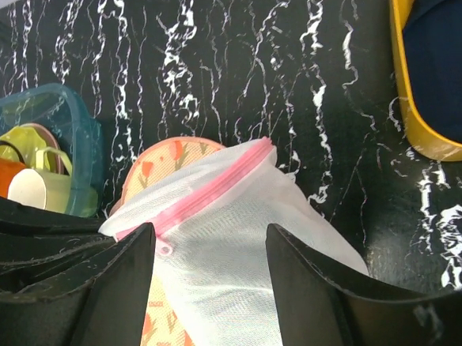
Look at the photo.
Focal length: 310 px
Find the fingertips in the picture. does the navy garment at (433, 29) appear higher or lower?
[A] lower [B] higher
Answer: [B] higher
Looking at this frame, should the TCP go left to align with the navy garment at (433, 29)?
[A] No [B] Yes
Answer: [A] No
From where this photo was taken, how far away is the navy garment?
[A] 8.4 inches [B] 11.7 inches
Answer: [B] 11.7 inches
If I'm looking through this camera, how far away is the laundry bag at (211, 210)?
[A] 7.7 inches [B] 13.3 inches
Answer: [A] 7.7 inches
